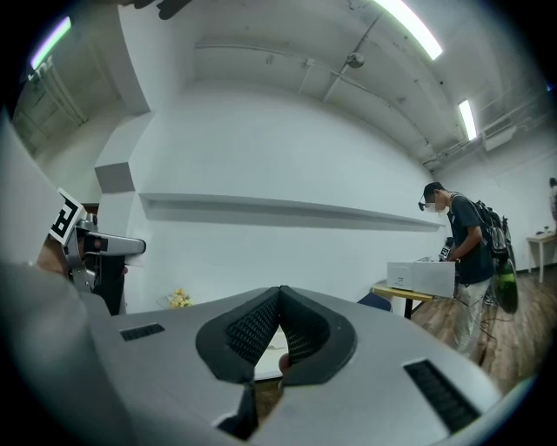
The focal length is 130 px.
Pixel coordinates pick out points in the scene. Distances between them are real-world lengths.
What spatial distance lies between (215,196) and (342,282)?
4.018 feet

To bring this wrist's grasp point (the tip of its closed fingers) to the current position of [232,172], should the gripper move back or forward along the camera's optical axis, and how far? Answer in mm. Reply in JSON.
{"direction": "forward", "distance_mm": 715}

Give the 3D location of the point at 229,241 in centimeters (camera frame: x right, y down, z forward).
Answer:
(-35.2, 13.6, 88.1)

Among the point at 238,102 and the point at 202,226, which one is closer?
the point at 202,226

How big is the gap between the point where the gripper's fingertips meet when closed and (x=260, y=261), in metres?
0.844

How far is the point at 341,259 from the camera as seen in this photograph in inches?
43.02

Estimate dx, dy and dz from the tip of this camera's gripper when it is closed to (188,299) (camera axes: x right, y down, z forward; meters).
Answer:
(-0.548, 0.415, 0.533)

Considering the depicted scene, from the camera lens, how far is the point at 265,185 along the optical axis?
0.863 meters

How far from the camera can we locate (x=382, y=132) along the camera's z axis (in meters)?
1.730

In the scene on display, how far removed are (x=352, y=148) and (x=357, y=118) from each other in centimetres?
89.6

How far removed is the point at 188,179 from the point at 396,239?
7.479 ft

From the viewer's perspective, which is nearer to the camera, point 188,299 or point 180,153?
point 188,299

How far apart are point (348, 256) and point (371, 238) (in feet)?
1.315

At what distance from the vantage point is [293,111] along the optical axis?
1.151m

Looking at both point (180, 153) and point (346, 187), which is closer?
point (180, 153)

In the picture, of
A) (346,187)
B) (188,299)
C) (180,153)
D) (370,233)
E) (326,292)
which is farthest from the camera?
(370,233)

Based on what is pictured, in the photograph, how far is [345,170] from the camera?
1123 millimetres

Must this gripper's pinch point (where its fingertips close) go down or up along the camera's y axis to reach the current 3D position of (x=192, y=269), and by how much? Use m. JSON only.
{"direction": "down", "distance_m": 0.269}

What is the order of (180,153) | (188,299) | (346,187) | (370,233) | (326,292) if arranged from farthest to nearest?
(370,233)
(346,187)
(326,292)
(180,153)
(188,299)

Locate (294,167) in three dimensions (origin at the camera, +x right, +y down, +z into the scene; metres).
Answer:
(0.114, -0.419, 0.965)

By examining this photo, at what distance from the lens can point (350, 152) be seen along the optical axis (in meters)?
1.230

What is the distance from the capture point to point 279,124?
104.7cm

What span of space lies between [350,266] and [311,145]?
1.176m

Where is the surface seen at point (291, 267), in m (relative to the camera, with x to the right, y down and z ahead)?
(0.085, 0.343, 0.957)

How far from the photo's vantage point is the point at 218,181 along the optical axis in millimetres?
780

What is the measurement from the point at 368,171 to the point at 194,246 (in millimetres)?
1786

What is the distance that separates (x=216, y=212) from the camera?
0.897 metres
